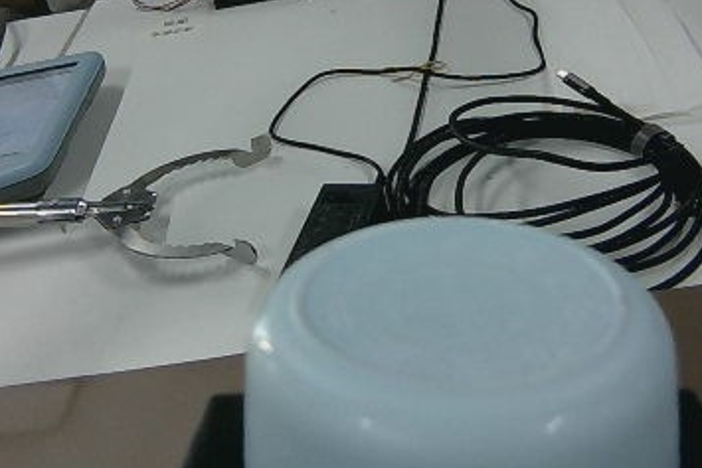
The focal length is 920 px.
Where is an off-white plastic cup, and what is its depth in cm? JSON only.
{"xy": [463, 380], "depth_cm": 10.7}
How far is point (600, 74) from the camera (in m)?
0.758
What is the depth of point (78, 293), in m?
0.635
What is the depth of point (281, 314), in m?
0.119
